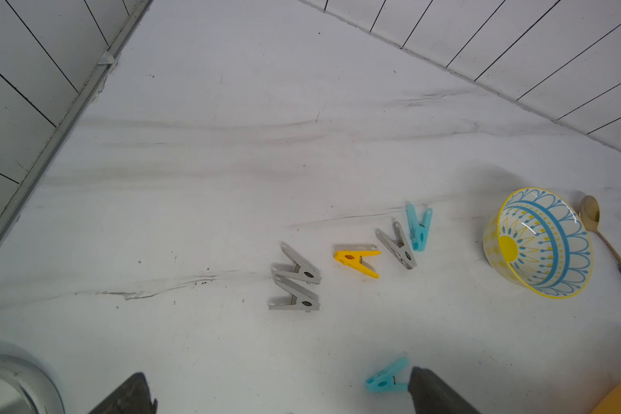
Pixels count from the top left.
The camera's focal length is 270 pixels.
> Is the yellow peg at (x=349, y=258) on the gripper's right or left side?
right
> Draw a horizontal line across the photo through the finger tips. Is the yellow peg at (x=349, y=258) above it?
yes
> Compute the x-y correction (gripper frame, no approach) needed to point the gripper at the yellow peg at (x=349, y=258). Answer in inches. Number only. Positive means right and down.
(3.6, 3.2)
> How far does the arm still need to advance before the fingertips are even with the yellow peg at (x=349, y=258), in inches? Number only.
8.1
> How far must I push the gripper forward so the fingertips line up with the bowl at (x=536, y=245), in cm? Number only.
23.6
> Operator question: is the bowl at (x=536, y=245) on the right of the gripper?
yes
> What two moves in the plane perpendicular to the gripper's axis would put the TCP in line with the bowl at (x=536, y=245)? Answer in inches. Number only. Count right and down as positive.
(13.5, 3.3)
